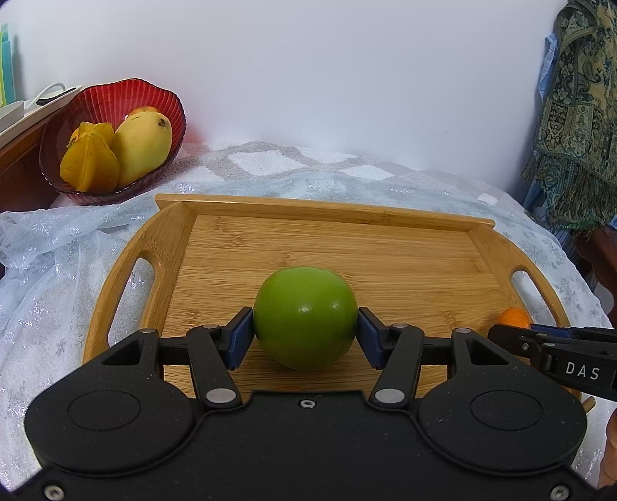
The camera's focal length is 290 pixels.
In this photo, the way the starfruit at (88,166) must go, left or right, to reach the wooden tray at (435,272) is right.
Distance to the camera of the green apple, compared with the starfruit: closer.
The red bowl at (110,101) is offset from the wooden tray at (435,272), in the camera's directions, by 0.421 m to the left, 0.244 m up and 0.081 m forward.
